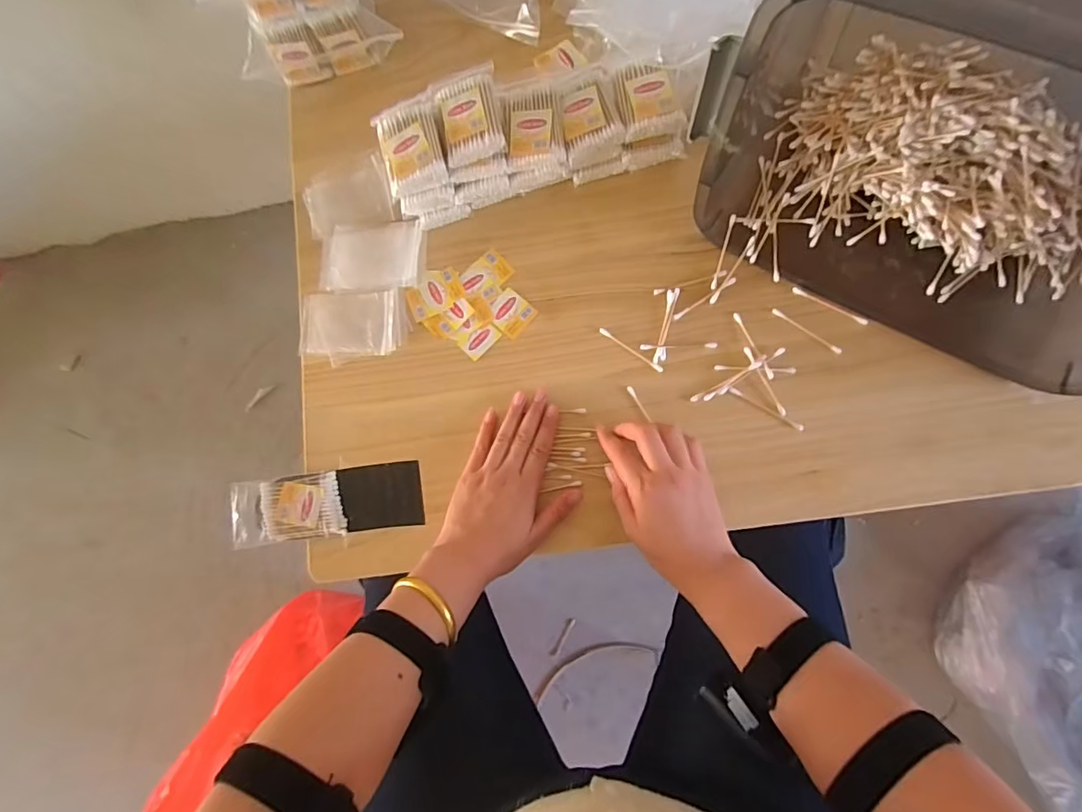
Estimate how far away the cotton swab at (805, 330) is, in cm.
49.0
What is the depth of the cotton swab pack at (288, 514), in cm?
51.0
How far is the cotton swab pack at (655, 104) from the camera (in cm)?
48.9
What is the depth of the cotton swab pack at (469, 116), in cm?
48.7
